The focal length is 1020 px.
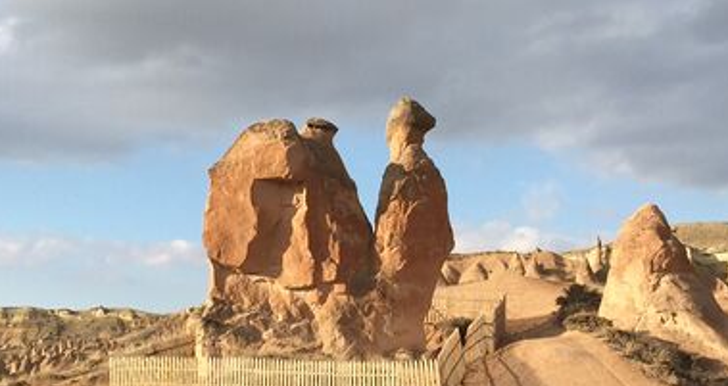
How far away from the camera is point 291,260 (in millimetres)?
30562

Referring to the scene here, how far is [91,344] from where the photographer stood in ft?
250

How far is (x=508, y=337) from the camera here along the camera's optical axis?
35583mm

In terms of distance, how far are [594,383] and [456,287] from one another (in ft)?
90.8

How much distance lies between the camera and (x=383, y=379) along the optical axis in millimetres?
25006

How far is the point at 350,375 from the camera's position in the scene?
25.1 metres

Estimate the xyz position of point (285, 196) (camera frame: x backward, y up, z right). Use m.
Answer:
(-30.78, -0.12, -2.36)

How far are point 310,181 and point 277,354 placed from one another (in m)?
5.26

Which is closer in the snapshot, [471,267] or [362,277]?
[362,277]

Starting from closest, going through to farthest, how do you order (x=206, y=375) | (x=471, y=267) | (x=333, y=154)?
(x=206, y=375) < (x=333, y=154) < (x=471, y=267)

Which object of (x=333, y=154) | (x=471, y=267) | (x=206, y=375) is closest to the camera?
(x=206, y=375)

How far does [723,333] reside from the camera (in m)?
31.3

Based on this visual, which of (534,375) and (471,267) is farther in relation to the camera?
(471,267)

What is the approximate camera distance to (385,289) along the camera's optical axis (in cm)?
3103

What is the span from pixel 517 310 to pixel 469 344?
16.2 meters

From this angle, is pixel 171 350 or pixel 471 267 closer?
pixel 171 350

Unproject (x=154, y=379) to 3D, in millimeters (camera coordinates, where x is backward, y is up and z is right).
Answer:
(-27439, -4973, -5578)

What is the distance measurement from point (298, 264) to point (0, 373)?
45.3 meters

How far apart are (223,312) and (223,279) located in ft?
3.48

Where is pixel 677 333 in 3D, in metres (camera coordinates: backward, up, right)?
(-31.72, -4.35, 9.71)

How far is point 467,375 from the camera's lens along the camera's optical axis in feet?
91.8

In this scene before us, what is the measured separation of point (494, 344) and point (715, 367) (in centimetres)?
682

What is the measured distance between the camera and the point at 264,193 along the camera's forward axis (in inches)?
1204
